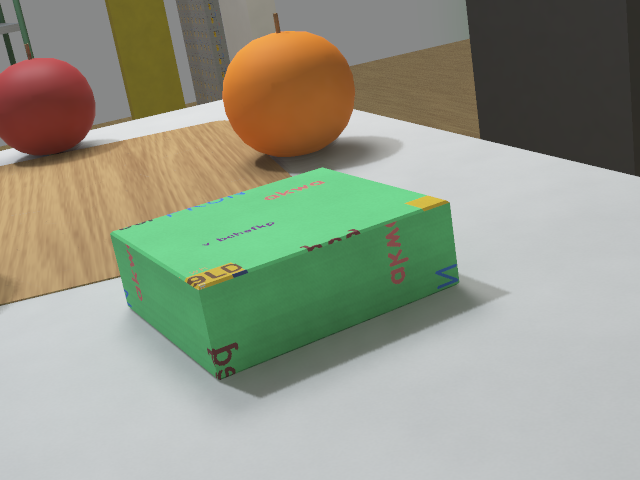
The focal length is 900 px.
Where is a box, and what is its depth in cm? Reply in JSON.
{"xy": [284, 265], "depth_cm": 25.3}
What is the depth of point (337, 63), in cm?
46.2
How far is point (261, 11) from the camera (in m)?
2.056
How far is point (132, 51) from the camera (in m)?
3.191
